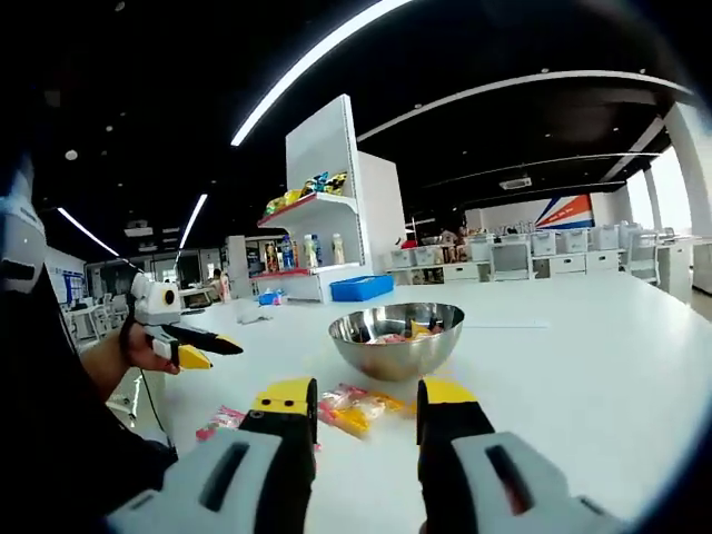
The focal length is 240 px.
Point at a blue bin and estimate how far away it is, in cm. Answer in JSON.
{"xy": [362, 288], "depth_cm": 100.9}
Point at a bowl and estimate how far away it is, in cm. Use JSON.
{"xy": [394, 362], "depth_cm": 25.4}
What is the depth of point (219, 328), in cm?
73.4
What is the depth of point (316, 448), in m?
0.183
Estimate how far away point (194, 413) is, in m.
0.219
